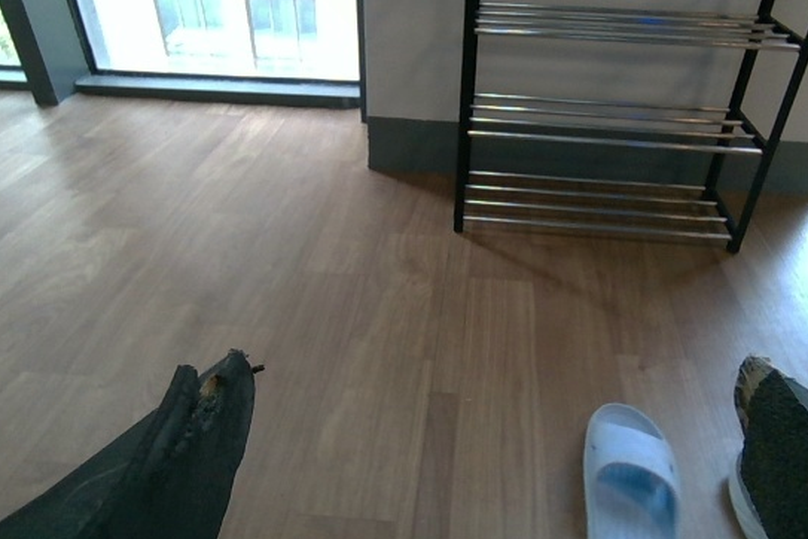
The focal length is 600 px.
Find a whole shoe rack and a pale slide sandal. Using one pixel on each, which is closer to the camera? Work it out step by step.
Whole shoe rack: at (676, 212), depth ≈ 112.2 cm
Pale slide sandal: at (642, 535), depth ≈ 56.5 cm
Depths: 56.5 < 112.2
Closer to the camera: pale slide sandal
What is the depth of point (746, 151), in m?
1.09
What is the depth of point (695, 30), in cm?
104.5
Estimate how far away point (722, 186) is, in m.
1.23
